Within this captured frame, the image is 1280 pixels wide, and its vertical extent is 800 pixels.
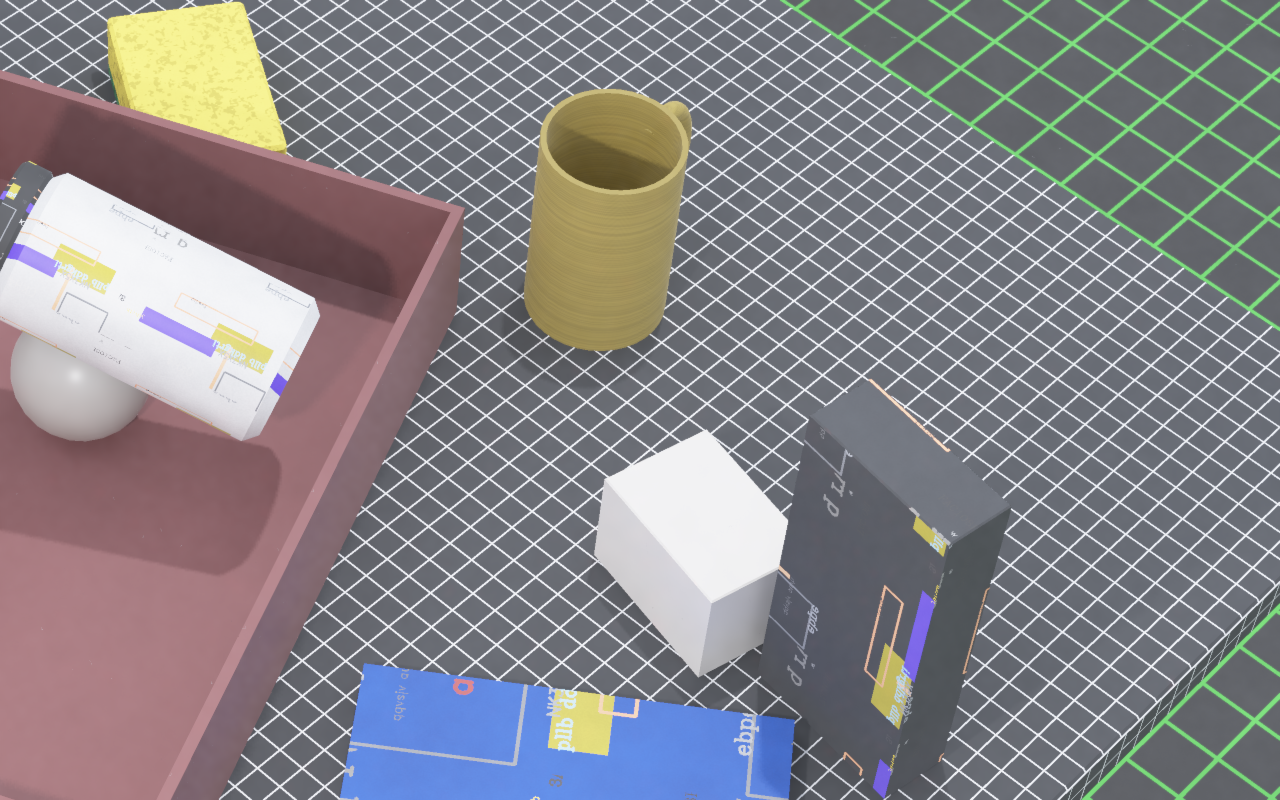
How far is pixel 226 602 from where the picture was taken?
1649mm

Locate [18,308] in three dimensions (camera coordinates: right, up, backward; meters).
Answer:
(-0.280, 0.041, -1.606)

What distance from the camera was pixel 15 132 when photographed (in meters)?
1.782

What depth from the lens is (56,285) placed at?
159.7cm

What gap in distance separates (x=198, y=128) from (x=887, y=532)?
0.478 metres

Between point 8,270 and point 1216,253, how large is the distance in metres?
1.578

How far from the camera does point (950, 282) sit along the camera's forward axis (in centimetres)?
183.1

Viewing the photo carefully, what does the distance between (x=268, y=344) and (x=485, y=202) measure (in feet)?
0.847

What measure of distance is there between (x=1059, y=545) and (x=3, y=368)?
1.703 ft

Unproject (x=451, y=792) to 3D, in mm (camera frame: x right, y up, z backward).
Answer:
(-84, -174, -1580)

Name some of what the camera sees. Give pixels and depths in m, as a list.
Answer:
- jar (147,301): 1.600 m
- box (694,549): 1.626 m

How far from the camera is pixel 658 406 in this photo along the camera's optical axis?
1.757 m

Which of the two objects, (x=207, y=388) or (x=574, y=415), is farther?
(x=574, y=415)

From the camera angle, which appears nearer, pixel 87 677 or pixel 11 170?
pixel 87 677

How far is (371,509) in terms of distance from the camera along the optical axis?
1.697 metres

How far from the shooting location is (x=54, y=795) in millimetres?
1571

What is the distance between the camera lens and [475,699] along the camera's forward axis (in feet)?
5.298
